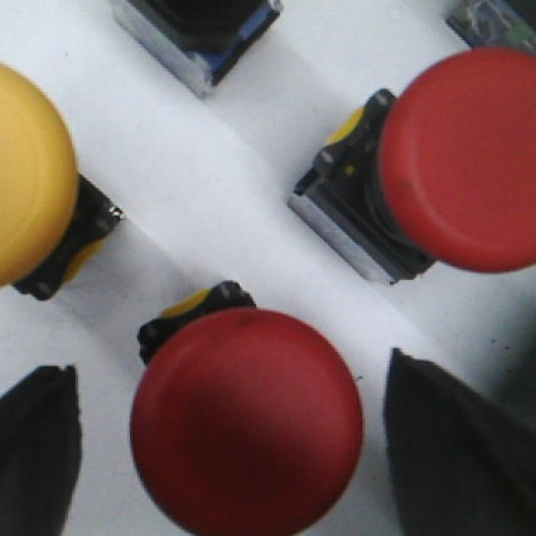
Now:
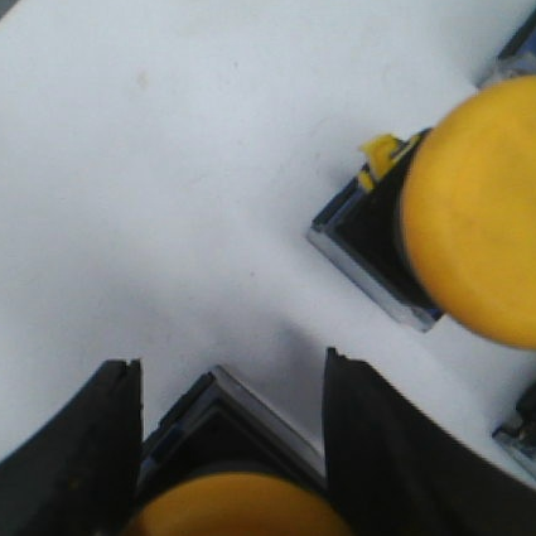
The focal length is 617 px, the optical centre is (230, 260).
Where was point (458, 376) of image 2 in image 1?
[257, 147]
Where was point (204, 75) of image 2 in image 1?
out of view
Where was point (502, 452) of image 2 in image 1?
[297, 214]
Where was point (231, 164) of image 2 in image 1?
out of view
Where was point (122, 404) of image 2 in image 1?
on the gripper
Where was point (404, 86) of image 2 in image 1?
out of view
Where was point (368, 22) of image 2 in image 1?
out of view
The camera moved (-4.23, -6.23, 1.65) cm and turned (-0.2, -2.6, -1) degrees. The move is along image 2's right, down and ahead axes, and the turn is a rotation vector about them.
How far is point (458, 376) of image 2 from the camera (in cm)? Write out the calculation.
Same point in image 1: (257, 147)
Lens distortion: small
Corrected for the turn = (257, 147) rotated by (0.2, 2.6, 1) degrees = (287, 145)
Disparity in y = 145 - 376 = -231 px
Pixels from centre = 145 - 260 = -115 px
Depth = (focal length × move down - pixels from centre × move ahead) / disparity = (617 × (-6.23) - (-115) × 1.65) / (-231) = (-3843.91 - (-189.75)) / (-231) = -3654.16 / (-231) = 15.8 cm
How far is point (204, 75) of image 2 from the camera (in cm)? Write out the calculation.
Same point in image 1: out of view, so can't triangulate
Estimated depth ≈ 15.8 cm
